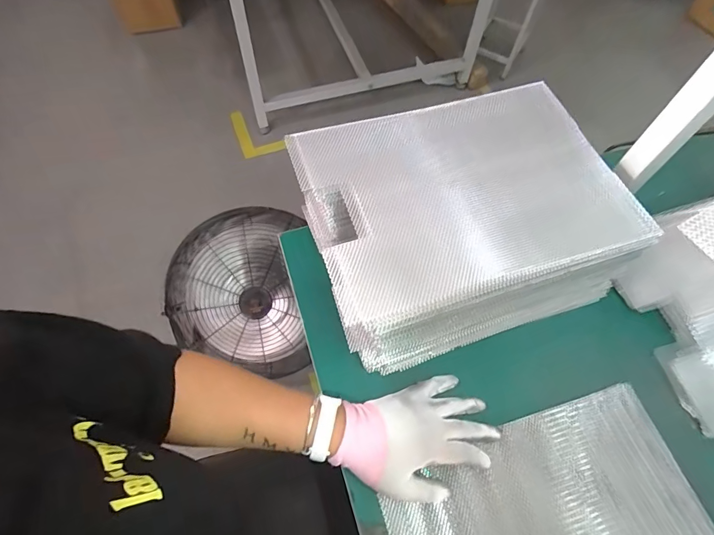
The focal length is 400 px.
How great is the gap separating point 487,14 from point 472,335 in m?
1.581

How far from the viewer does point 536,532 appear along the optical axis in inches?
16.76

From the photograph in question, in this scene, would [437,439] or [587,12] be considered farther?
[587,12]

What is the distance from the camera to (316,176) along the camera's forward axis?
20.54 inches

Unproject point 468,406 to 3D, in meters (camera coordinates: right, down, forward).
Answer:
(0.127, 0.159, 0.460)

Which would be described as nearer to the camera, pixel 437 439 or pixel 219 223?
pixel 437 439

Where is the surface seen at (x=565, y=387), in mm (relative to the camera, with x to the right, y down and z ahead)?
(270, 156, 523)

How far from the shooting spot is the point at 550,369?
53.5 centimetres

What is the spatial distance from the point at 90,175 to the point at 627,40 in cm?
247.0

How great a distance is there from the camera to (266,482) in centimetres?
50.4

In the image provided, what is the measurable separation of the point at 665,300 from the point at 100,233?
6.452 ft

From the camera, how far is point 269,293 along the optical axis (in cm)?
100.8

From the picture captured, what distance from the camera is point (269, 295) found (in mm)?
1008

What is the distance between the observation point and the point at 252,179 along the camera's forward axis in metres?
1.765

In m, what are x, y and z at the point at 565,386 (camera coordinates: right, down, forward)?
(0.270, 0.154, 0.523)

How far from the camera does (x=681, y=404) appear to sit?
48.1cm

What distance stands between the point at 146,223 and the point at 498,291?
1.794 meters

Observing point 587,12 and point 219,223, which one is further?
point 587,12

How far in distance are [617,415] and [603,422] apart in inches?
0.77

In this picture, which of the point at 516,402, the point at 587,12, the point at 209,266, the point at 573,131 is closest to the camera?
the point at 573,131

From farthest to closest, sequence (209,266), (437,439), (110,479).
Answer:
(209,266) → (437,439) → (110,479)

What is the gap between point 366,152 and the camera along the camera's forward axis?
51.4 centimetres

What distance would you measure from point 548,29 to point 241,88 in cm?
143.0
